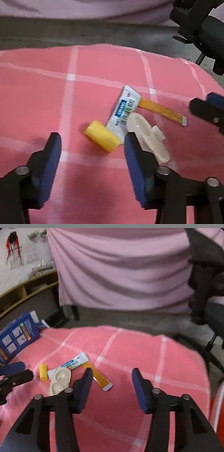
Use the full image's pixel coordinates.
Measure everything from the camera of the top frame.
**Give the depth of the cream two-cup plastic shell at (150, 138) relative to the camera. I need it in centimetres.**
15.6 cm

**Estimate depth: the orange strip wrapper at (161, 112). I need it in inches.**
7.8 in

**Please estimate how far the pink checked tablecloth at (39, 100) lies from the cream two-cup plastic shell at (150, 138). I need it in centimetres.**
10.9 cm

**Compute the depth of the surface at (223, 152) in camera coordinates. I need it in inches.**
7.1 in

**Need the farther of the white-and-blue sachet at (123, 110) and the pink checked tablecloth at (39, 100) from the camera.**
the white-and-blue sachet

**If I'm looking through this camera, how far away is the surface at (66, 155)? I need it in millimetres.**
131 mm

